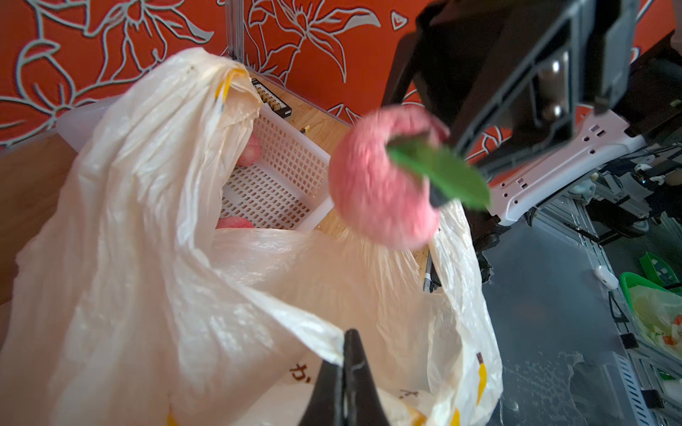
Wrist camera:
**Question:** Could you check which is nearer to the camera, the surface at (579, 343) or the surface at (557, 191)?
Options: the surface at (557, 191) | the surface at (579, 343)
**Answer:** the surface at (557, 191)

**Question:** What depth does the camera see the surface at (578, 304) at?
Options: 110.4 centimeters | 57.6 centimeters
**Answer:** 57.6 centimeters

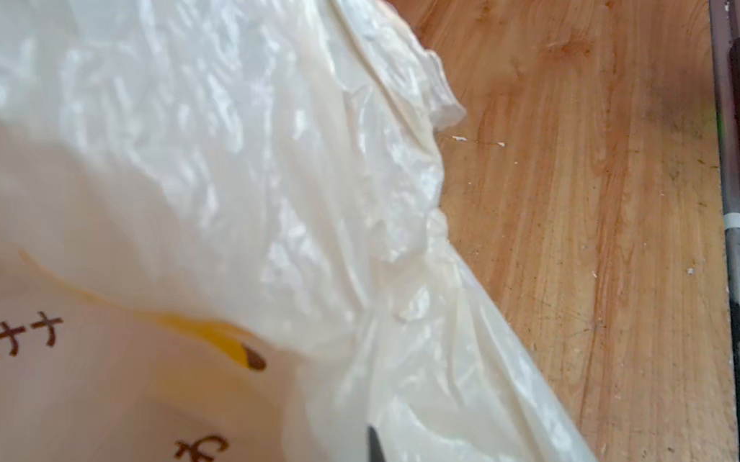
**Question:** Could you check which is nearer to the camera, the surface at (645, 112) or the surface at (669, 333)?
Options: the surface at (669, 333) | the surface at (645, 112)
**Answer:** the surface at (669, 333)

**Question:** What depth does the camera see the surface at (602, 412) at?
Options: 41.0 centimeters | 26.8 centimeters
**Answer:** 26.8 centimeters

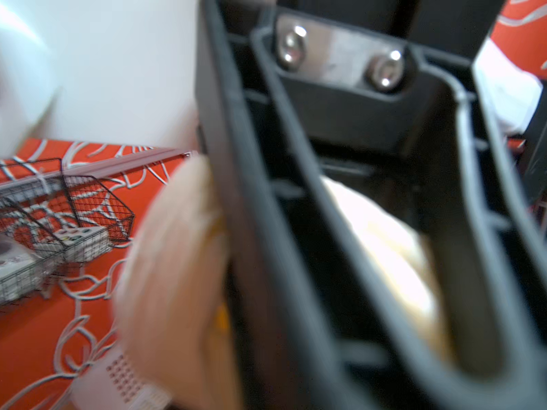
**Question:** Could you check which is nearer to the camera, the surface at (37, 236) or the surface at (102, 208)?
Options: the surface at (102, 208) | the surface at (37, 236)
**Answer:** the surface at (37, 236)

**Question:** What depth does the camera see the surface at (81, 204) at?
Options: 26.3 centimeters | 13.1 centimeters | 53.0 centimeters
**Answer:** 53.0 centimeters

